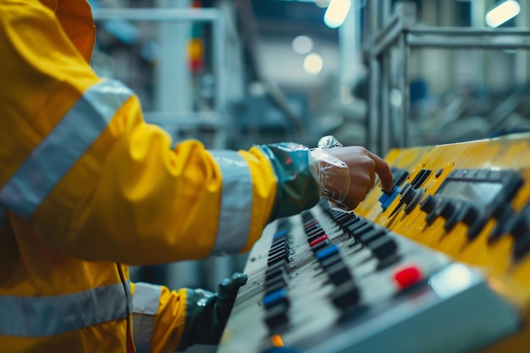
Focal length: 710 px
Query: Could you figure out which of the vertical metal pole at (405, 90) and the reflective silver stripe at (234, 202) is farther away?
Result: the vertical metal pole
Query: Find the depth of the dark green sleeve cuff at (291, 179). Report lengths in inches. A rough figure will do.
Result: 47 in
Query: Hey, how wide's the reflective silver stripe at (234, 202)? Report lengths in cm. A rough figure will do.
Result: 5 cm
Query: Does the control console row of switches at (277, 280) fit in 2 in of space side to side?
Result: yes
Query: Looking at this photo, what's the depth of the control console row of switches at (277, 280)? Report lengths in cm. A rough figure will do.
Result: 121 cm
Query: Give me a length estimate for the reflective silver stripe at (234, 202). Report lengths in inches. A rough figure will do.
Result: 7 in
